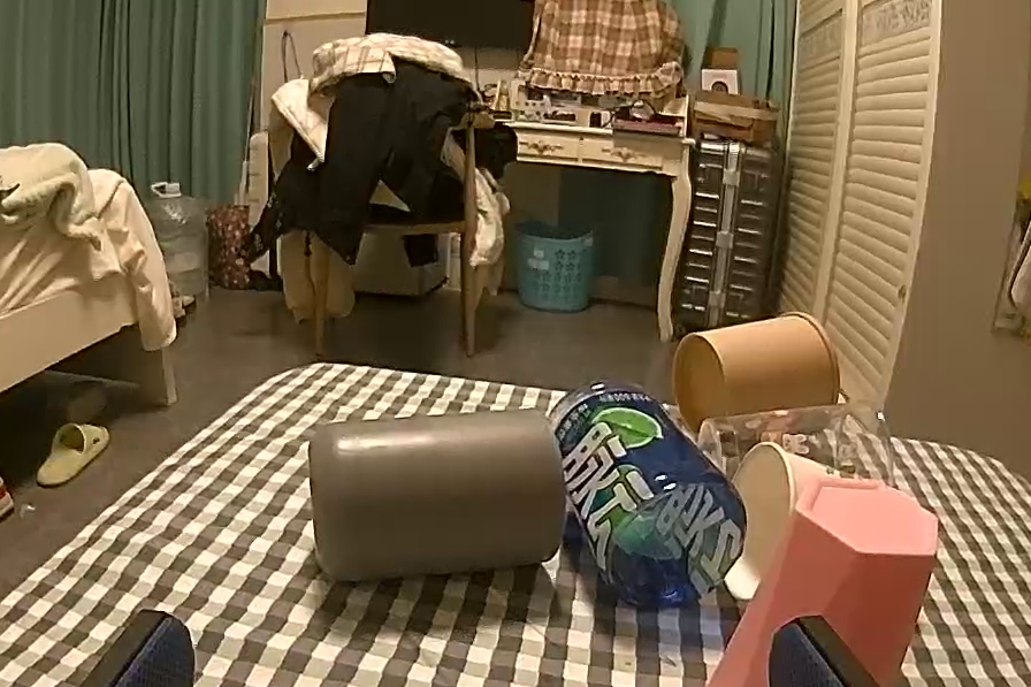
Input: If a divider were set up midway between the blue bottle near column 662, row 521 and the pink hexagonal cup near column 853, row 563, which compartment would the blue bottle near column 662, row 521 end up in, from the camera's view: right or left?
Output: left
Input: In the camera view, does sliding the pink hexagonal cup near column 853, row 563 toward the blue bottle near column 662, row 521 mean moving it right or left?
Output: left
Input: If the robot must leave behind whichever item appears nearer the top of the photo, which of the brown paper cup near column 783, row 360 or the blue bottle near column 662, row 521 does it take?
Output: the blue bottle
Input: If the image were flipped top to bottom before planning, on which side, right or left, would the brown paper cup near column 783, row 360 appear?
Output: right
